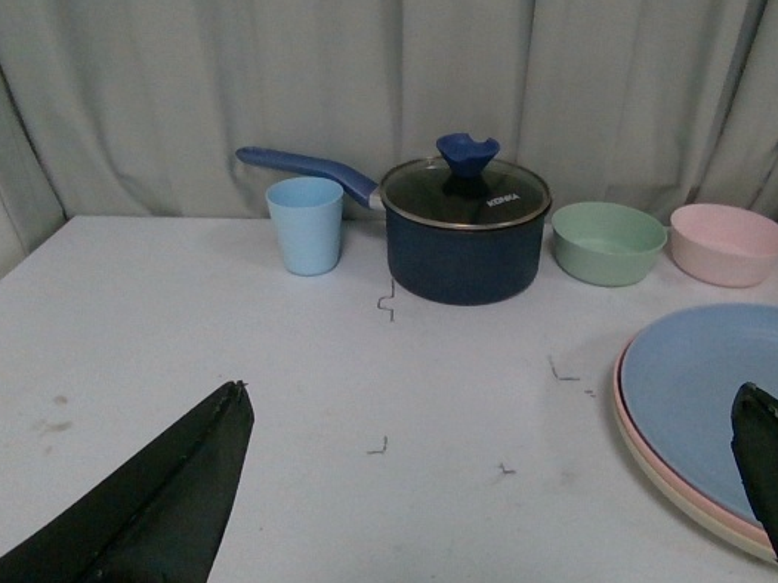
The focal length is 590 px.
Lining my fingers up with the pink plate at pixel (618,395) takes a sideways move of 13.0 cm to the right.
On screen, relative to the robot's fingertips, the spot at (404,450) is lower.
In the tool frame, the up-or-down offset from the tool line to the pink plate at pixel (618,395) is 22.3 cm down.
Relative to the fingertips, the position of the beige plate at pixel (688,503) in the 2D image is lower.
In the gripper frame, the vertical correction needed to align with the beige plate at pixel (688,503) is 22.9 cm down.
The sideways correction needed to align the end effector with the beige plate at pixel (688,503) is 14.8 cm to the right.
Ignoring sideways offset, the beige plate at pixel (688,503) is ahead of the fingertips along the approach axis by 15.3 cm.
